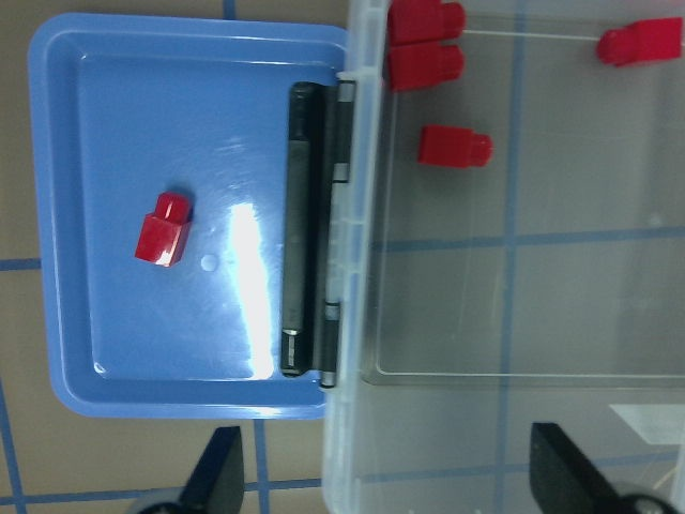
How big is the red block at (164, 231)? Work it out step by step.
True span ≈ 6.1 cm
Endpoints: (155, 264), (175, 193)
Span in the image = √((175 - 155)² + (264 - 193)²) = 74 px
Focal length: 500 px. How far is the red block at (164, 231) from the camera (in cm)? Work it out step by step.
Depth = focal length · true span / span in the image = 500 · 6.1 / 74 = 41.2 cm
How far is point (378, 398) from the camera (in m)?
0.48
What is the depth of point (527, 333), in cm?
47.2
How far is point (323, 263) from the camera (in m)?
0.29
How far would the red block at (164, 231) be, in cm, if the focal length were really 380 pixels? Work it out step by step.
Depth = focal length · true span / span in the image = 380 · 6.1 / 74 = 31.3 cm
